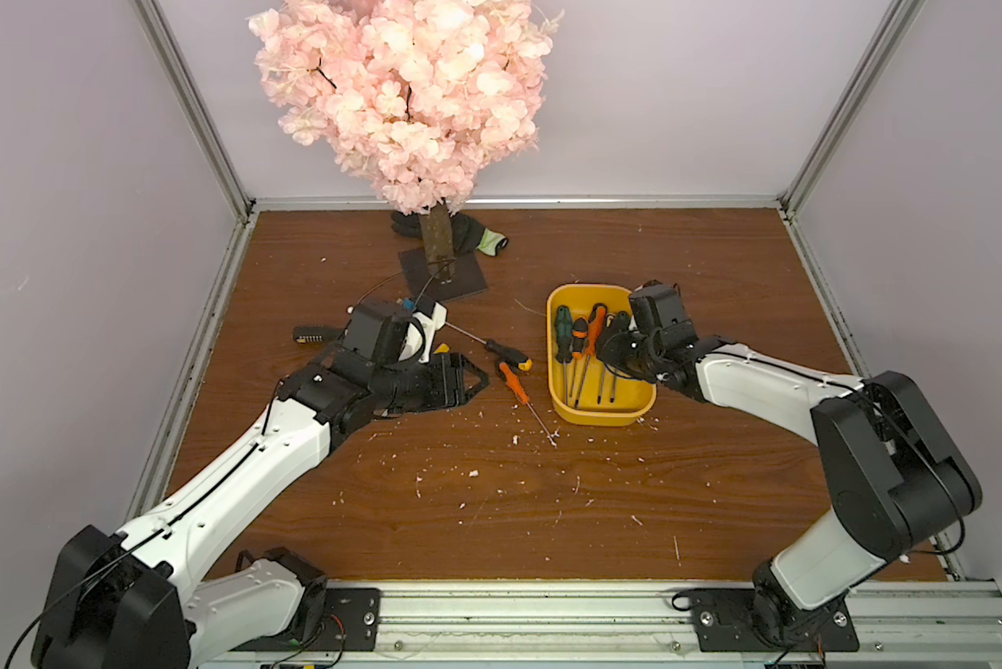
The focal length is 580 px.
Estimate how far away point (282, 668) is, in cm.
72.2
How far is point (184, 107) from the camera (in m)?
1.042
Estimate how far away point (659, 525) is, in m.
0.828
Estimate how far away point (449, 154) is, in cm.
67.5
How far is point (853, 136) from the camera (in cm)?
108.3
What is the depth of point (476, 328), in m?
1.043
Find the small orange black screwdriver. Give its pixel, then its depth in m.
(579, 333), 1.003 m
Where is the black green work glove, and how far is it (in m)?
(469, 236), 1.157 m
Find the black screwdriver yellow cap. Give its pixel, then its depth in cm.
(525, 365), 96.6 cm
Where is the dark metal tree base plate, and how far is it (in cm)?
(466, 278), 111.3 cm
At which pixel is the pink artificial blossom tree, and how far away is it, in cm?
(420, 59), 62.3 cm
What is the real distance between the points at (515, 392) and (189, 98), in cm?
77.3
